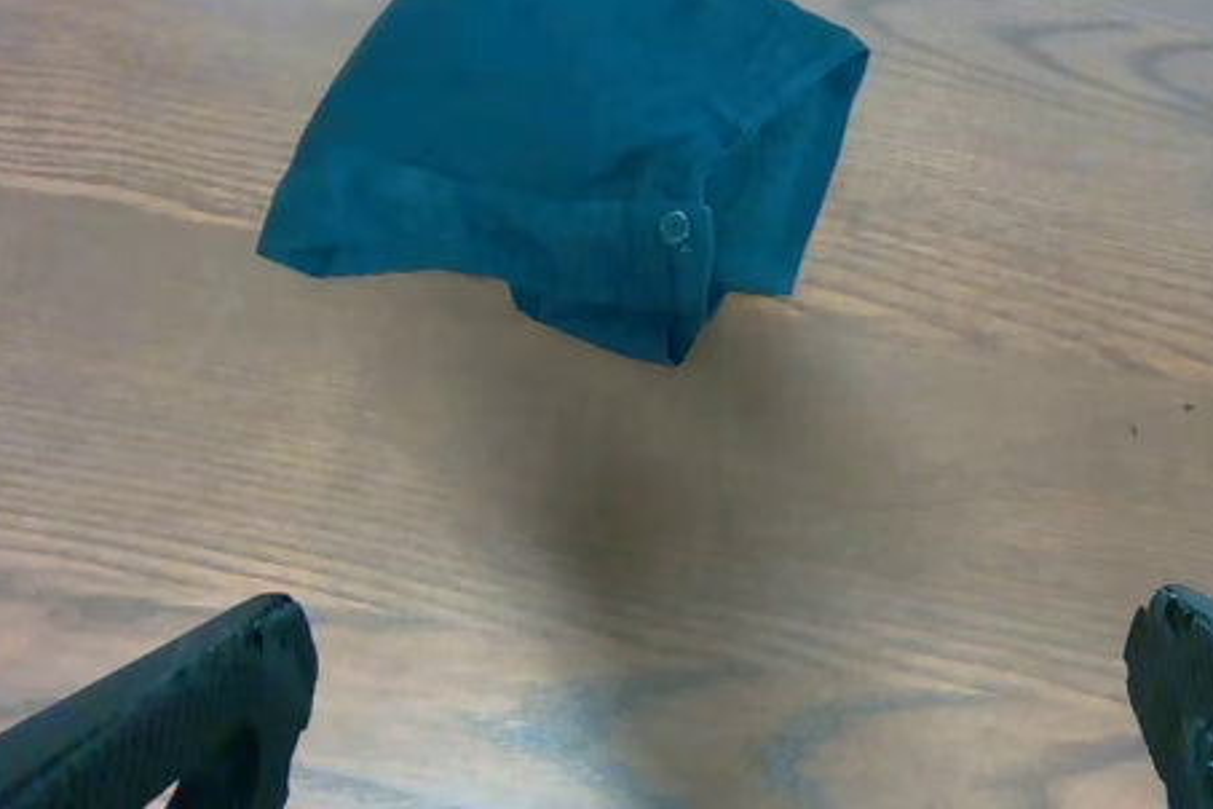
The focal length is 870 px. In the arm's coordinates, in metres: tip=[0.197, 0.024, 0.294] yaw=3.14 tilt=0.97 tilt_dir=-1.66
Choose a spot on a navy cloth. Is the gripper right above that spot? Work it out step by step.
Navy cloth: at (571, 140)
Spot straight below the gripper: (621, 764)
Error right in the image ≈ -0.047 m
Error up in the image ≈ 0.299 m
Image right, in the arm's axes = (cos(yaw), sin(yaw)) = (cos(3.14), sin(3.14)) = (-1.000, 0.002)
Image up, in the arm's axes = (-sin(yaw), cos(yaw)) = (-0.002, -1.000)
Move = error right * image right + error up * image up = -0.047 * (-1.000, 0.002) + 0.299 * (-0.002, -1.000) = (0.046, -0.299) m
Goal = tip + move = (0.197, 0.024) + (0.046, -0.299) = (0.243, -0.275) m
Distance to move = sqrt(0.046^2 + (-0.299)^2) = 0.303 m
Lined up (within 0.02 m)? 0.303 >= 0.02, so no
